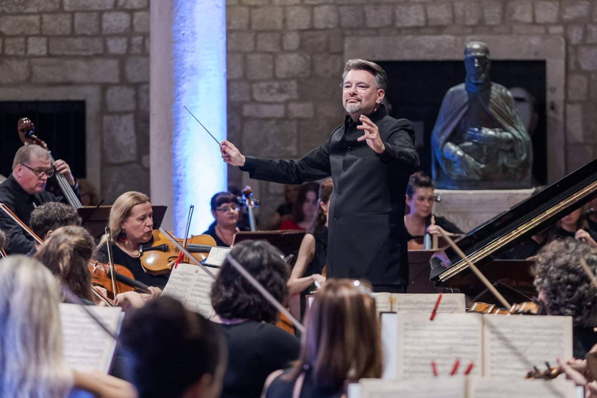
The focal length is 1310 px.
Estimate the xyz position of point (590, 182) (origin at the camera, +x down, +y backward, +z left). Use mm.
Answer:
(-72, -5773, -1288)

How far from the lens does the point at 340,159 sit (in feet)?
17.6

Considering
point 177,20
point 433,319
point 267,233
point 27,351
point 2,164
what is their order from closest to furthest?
point 27,351 < point 433,319 < point 267,233 < point 177,20 < point 2,164

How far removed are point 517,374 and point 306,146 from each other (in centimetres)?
1055

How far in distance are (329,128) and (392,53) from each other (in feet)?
3.55

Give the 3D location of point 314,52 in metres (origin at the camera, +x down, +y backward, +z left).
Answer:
(-1.56, -13.94, -0.17)

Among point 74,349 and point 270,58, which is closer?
point 74,349

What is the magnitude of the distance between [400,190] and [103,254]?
2179mm

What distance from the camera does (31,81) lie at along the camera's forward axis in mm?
14070

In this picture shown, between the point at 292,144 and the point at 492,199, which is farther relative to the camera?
the point at 292,144

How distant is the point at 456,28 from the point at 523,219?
8.03 meters

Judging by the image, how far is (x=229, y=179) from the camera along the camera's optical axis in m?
13.9

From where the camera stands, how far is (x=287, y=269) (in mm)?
4195

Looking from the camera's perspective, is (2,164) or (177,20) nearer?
(177,20)

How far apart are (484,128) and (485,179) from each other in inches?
16.6

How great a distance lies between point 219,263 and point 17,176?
3.04m

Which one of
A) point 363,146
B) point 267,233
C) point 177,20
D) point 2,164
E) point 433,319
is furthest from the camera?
point 2,164

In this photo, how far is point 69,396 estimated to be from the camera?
2980 millimetres

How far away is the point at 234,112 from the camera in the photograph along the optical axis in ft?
46.1

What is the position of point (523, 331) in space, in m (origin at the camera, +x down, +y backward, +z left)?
(0.37, -3.59, -0.62)

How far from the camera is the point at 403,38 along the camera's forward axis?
1361 centimetres

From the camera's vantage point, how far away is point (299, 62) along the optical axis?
13961 millimetres

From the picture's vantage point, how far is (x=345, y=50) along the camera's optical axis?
45.1 feet
